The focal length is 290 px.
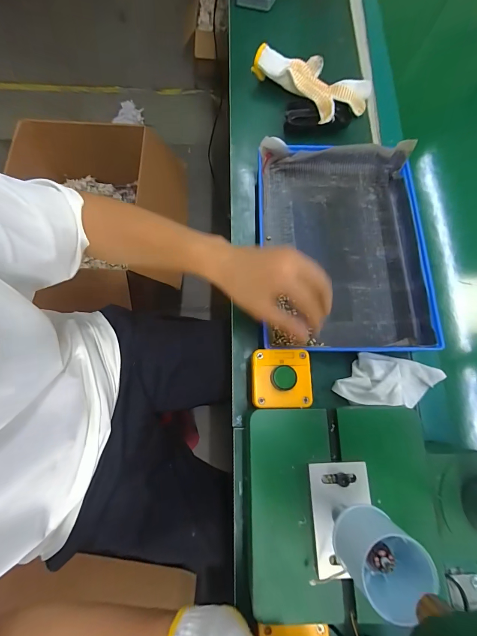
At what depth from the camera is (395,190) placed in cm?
48.0

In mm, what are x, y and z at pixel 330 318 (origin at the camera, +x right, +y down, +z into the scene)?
(131, 1, 418)

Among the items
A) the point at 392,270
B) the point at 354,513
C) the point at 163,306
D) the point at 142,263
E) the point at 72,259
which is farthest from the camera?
the point at 163,306

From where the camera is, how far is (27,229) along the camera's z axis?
28.4 cm

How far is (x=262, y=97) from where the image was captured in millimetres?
534

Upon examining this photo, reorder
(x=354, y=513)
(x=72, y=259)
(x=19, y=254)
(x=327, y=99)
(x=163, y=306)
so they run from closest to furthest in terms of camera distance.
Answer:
(x=354, y=513) → (x=19, y=254) → (x=72, y=259) → (x=327, y=99) → (x=163, y=306)

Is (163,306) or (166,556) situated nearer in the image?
(166,556)

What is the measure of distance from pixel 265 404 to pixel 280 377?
35 mm

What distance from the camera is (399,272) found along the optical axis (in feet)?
1.436

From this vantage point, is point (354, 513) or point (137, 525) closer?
point (354, 513)

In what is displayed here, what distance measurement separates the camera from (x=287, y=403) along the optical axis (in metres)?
0.332

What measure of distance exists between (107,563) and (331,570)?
660 mm

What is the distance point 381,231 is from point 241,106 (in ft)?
1.148

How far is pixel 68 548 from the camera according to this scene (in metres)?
0.452

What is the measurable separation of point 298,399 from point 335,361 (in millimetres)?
108

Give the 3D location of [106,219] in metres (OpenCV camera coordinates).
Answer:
(-0.167, -0.126, 0.363)

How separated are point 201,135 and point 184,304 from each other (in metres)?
1.206

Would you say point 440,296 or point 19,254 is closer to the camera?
point 19,254

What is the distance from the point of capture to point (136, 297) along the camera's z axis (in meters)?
0.831

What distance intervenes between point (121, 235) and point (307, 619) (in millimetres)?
451

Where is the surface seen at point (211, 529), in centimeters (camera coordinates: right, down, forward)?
(-4.6, 35.4, 49.0)

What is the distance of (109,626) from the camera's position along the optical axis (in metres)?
0.321

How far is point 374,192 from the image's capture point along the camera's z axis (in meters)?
0.478
